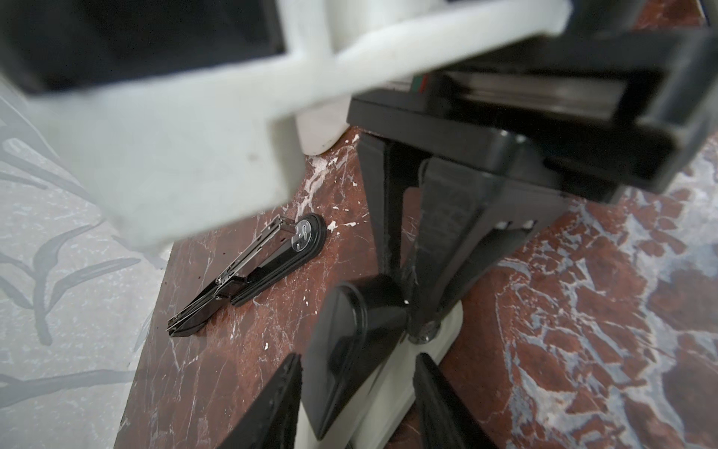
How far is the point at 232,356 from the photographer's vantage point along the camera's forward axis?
0.911ft

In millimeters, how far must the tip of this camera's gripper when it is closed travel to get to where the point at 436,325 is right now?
46

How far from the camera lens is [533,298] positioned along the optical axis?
0.401 ft

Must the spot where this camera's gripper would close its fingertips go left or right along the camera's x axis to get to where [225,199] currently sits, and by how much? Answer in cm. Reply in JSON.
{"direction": "left", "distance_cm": 1.9}

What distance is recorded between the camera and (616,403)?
9.7 cm

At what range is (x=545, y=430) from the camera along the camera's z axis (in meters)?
0.107

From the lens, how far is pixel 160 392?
0.377m

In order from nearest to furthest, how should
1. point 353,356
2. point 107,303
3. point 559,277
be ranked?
point 353,356
point 559,277
point 107,303

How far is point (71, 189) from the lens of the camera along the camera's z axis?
46.8 cm

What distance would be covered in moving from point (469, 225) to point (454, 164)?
16mm

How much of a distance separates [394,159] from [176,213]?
7.1 centimetres

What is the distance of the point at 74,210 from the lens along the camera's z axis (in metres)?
0.468

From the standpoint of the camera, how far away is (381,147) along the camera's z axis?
0.089 metres

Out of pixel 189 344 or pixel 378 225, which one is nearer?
pixel 378 225

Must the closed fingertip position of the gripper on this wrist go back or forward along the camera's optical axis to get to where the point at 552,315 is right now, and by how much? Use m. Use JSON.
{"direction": "forward", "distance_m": 0.022}

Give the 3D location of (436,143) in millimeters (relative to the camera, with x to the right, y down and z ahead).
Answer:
(22, -21, 71)

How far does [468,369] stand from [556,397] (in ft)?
0.120

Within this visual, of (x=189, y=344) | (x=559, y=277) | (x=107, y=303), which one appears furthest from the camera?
(x=107, y=303)

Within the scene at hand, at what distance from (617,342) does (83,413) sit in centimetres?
74.3

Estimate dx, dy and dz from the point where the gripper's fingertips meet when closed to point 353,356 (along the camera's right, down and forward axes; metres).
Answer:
(-0.001, -0.005, -0.001)

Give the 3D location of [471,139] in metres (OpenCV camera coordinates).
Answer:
(0.028, -0.020, 0.063)

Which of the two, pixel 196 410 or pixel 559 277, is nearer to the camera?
pixel 559 277

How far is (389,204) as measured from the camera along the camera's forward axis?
0.322ft

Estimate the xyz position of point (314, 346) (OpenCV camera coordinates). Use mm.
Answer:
(-19, 49, 108)

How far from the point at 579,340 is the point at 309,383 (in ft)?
0.386

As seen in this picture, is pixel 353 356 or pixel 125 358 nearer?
pixel 353 356

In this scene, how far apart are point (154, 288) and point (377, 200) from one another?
643mm
